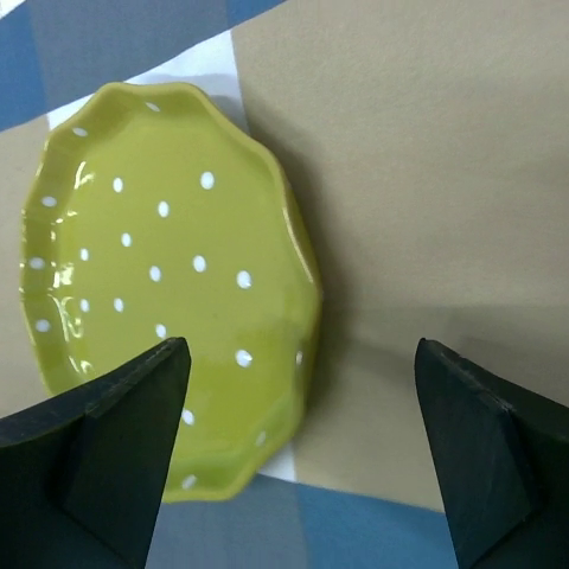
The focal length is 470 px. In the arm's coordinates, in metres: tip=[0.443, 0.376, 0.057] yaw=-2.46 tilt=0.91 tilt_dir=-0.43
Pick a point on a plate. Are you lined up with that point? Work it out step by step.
Plate: at (162, 296)
Going straight down, the gripper lands at: (350, 330)
Offset right in the image ≈ -0.096 m
Offset up in the image ≈ 0.010 m
Image right, in the arm's axes = (cos(yaw), sin(yaw)) = (cos(-2.46), sin(-2.46)) = (-0.777, -0.630)
Image up, in the arm's axes = (-sin(yaw), cos(yaw)) = (0.630, -0.777)
Move = offset right × image right + offset up × image up = -0.096 × (-0.777, -0.630) + 0.010 × (0.630, -0.777) = (0.081, 0.053) m
New position = tip + move = (0.443, 0.376) + (0.081, 0.053) = (0.524, 0.429) m
Length of the move = √(0.081² + 0.053²) = 0.097 m
Lined up (within 0.02 m)? 0.097 ≥ 0.02, so no
